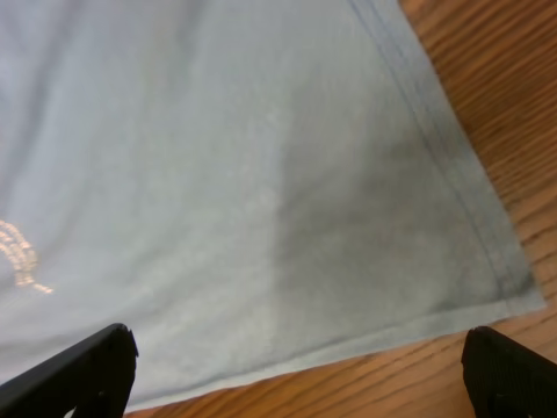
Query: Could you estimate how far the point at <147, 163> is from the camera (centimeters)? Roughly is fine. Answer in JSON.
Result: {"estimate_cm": 20}
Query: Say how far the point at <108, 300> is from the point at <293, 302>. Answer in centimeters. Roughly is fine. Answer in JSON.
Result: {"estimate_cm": 12}
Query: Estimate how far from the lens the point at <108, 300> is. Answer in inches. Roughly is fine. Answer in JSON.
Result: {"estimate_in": 10}
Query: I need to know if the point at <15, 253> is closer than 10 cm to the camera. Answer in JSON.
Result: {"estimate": false}
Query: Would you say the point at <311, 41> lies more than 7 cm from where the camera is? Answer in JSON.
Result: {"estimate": true}
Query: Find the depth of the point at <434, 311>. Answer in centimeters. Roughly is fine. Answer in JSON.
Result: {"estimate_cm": 19}
